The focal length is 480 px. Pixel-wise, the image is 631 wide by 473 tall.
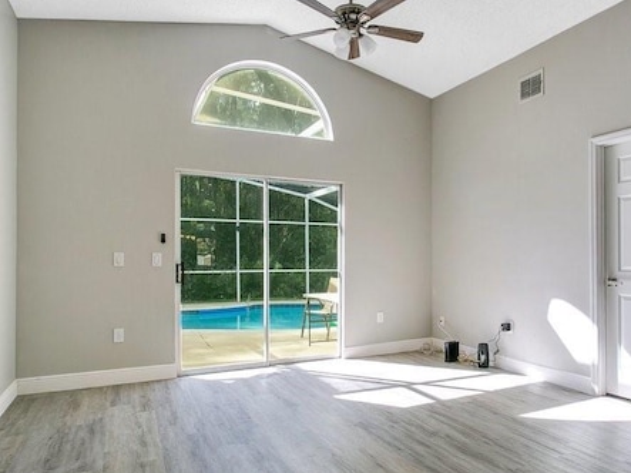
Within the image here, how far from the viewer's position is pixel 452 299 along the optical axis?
5.85m

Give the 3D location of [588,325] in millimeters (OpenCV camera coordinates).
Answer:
(2462, 802, 4078)

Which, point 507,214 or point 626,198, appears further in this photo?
point 507,214

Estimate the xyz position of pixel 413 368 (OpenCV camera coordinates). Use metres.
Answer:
(1.10, 1.46, 5.16)

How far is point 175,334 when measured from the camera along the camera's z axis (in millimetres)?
4981

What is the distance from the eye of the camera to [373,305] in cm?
591

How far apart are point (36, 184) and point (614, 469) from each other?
16.6ft

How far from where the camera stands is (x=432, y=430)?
10.8ft

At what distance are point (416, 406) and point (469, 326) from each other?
202 cm

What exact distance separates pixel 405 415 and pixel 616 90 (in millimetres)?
3229

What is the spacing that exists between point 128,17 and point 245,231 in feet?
7.77

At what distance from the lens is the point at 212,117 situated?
5.27 metres

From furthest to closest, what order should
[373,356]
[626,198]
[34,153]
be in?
[373,356], [34,153], [626,198]

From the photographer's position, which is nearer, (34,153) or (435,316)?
(34,153)

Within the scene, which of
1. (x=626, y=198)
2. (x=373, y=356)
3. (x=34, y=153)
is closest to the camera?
(x=626, y=198)

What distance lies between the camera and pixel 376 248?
594 cm

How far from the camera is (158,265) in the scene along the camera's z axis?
4938 millimetres

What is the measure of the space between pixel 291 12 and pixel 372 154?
187cm

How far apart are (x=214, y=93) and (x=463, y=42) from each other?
106 inches

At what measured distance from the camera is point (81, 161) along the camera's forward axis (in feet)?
15.6

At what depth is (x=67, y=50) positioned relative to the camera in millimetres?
4739

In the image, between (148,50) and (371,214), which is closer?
(148,50)

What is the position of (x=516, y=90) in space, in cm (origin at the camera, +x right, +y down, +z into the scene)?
(213, -154, 491)
